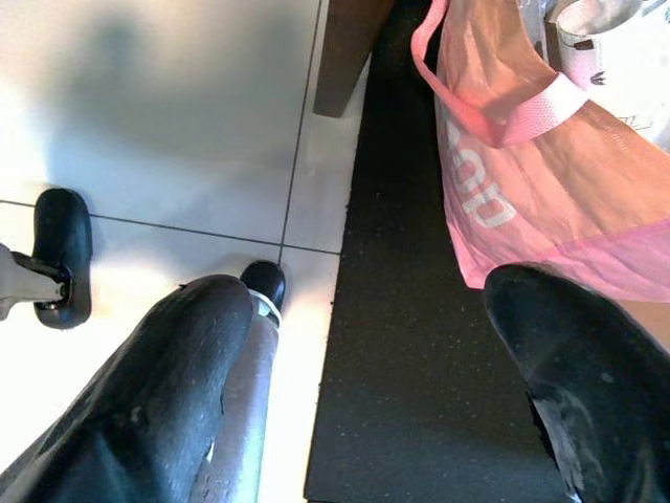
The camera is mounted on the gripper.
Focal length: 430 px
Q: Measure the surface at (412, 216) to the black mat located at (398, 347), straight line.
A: ~20.7 cm.
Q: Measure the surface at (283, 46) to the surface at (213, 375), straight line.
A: ~63.7 cm.
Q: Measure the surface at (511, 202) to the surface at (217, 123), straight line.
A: ~42.7 cm.
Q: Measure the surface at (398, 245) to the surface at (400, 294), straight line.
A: ~7.8 cm.
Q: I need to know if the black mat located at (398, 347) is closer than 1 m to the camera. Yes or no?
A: Yes.
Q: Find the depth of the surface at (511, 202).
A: ~38.7 cm.
